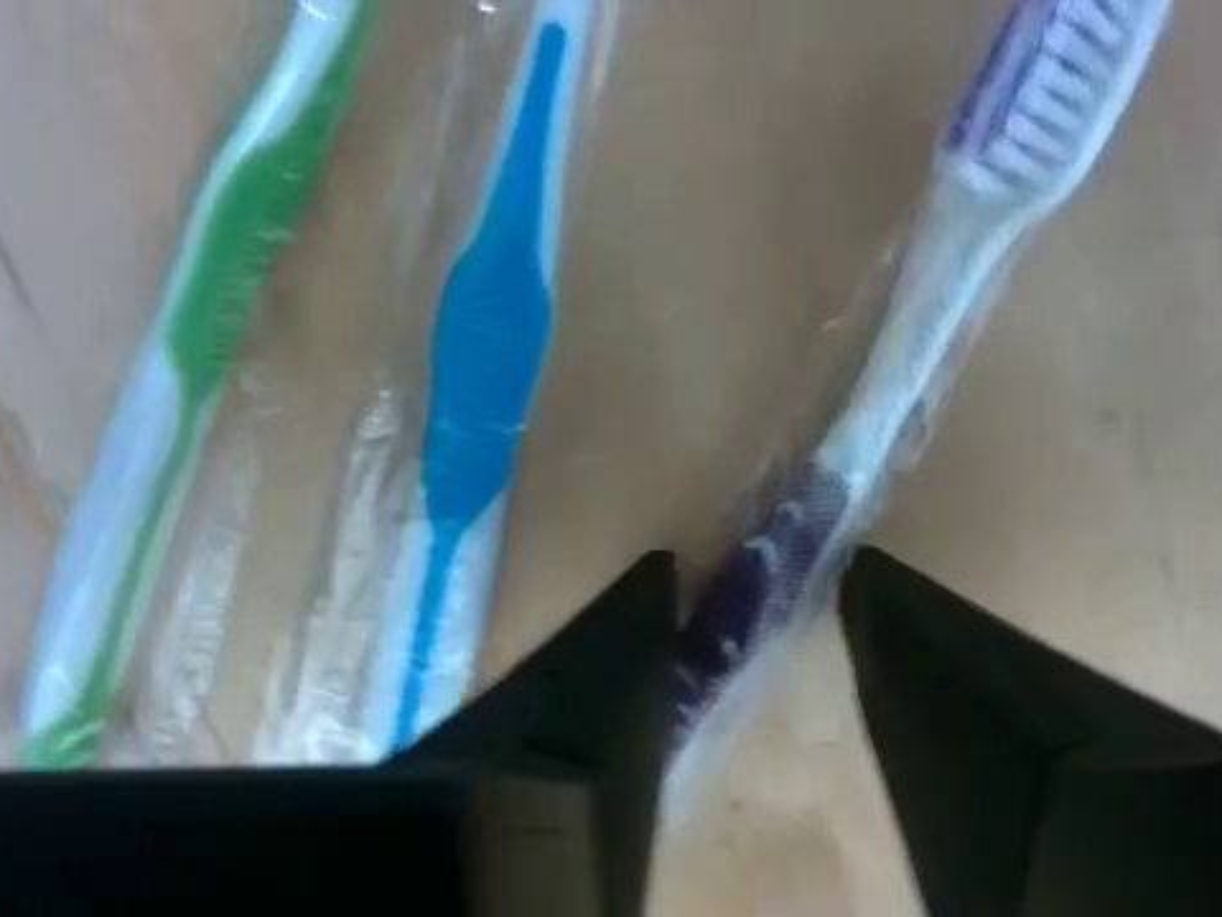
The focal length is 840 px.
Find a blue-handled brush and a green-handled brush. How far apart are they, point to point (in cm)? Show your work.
Blue-handled brush: at (490, 357), depth ≈ 9.8 cm
Green-handled brush: at (194, 357), depth ≈ 10.2 cm
Gap in the image plane ≈ 3.8 cm
Depth gap = 10.2 - 9.8 = 0.4 cm
Straight-line distance = √(gap in the image plane² + depth gap²) = √(3.8² + 0.4²) = 3.8 cm
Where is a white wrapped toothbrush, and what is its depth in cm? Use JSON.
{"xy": [894, 332], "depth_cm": 9.6}
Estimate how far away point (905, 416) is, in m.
0.10
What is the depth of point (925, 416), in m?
0.10
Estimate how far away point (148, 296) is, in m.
0.10
